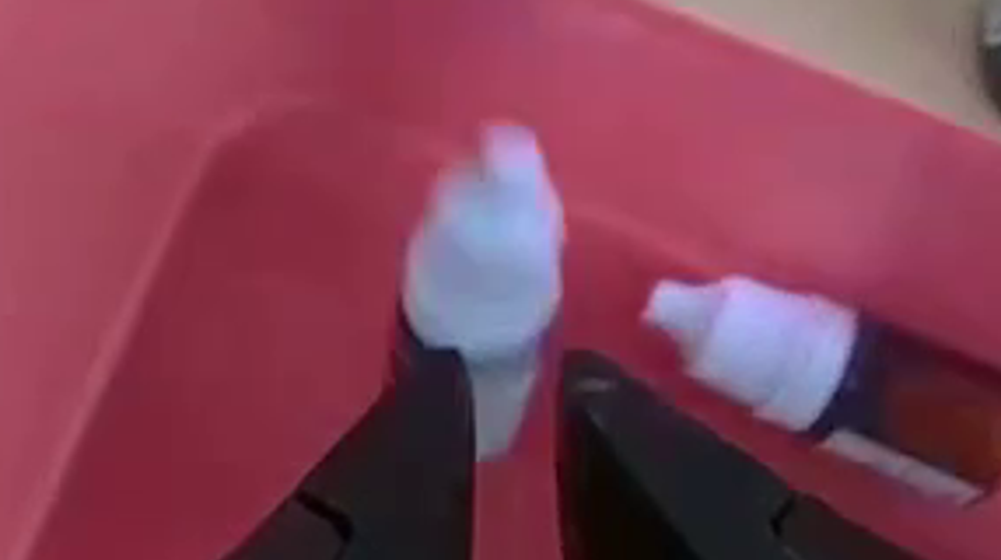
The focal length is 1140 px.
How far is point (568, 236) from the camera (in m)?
0.164
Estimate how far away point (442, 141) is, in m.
0.165
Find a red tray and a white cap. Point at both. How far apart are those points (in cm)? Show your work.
Red tray: at (89, 358), depth ≈ 16.3 cm
White cap: at (764, 337), depth ≈ 14.7 cm
Difference in the image plane ≈ 9.2 cm
Depth difference = 16.3 - 14.7 = 1.6 cm
Distance = √(difference in the image plane² + depth difference²) = √(9.2² + 1.6²) = 9.3 cm
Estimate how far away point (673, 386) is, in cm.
16.1
